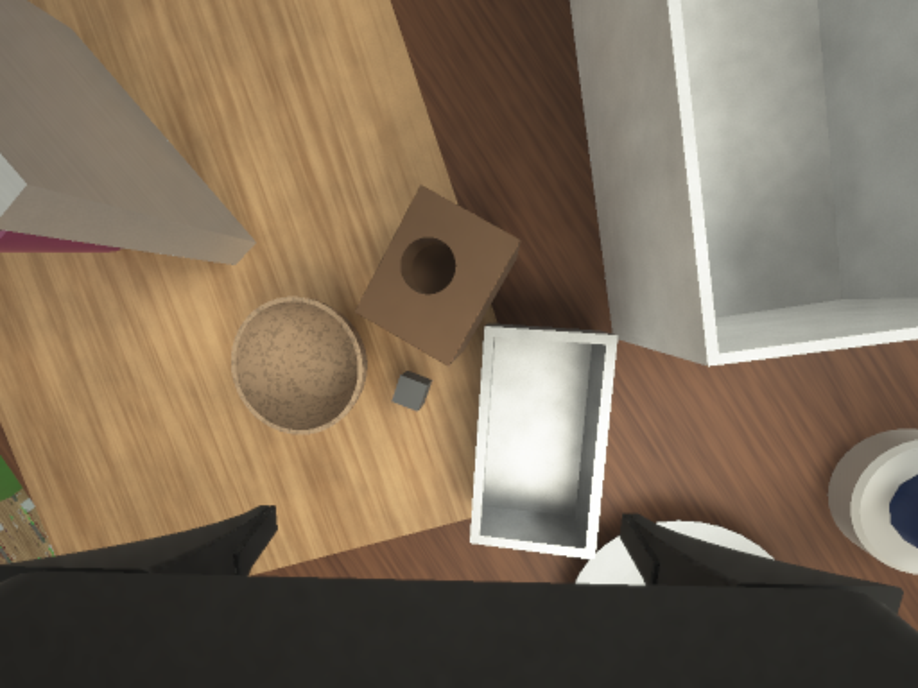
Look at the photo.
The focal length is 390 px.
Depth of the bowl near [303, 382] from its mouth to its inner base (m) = 0.037
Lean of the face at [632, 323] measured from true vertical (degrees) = 0
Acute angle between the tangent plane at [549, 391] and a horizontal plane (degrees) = 0
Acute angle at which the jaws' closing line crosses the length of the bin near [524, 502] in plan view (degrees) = 87
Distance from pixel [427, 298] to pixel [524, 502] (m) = 0.174
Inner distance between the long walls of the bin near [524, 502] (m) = 0.067
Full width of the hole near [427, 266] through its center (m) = 0.030
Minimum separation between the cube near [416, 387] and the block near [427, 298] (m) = 0.031
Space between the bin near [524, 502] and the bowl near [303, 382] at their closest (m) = 0.076
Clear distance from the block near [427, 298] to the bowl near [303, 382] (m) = 0.020
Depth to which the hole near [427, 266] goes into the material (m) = 0.025
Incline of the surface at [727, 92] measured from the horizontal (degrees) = 0
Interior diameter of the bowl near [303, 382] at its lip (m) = 0.085
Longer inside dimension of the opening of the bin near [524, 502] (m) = 0.130
